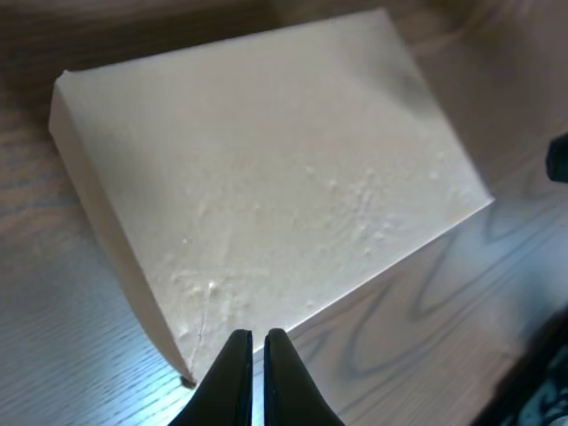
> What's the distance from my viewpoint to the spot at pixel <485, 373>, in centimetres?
About 44.8 cm from the camera.
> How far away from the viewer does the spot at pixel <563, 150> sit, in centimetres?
Close to 15.7 cm.
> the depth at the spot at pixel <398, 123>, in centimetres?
Maybe 23.8 cm.
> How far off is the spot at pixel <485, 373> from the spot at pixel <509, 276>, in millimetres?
About 116 mm.
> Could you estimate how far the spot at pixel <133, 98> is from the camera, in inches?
It's roughly 6.3 in from the lens.
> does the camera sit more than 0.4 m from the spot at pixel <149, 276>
No.
